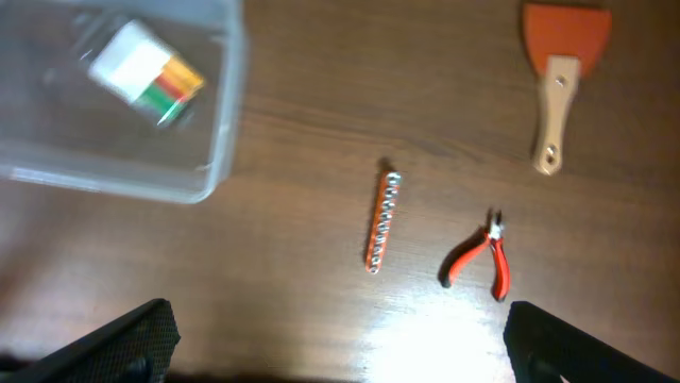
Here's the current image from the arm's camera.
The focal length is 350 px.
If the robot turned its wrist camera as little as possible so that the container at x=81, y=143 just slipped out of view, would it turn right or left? Right
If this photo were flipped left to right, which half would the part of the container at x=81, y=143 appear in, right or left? Right
